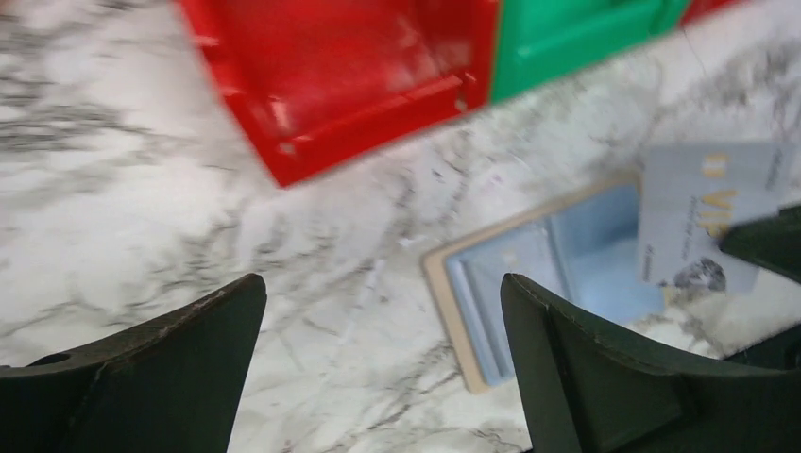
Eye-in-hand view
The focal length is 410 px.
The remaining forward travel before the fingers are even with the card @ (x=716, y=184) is 54 millimeters.
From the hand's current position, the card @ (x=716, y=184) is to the right.
